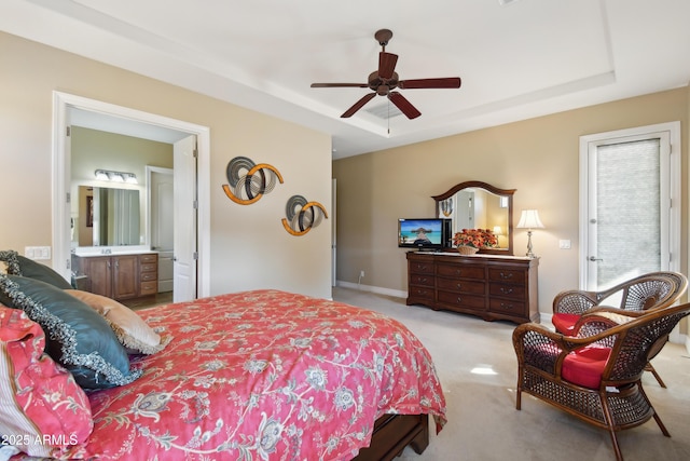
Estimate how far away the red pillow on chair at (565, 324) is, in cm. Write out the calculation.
Endpoints: (551, 319), (579, 319)
Actual span ~ 23.9 cm
Span in pixels = 579 - 551 = 28 px
Focal length ~ 320 px
Depth = focal length * actual span / span in pixels = 320 * 23.9 / 28 = 273.1 cm
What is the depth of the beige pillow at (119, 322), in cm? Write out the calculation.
Endpoints: (64, 290), (163, 348)
Actual span ~ 45.3 cm
Span in pixels = sqrt((163 - 64)**2 + (348 - 290)**2) = 115 px
Depth = focal length * actual span / span in pixels = 320 * 45.3 / 115 = 126.1 cm
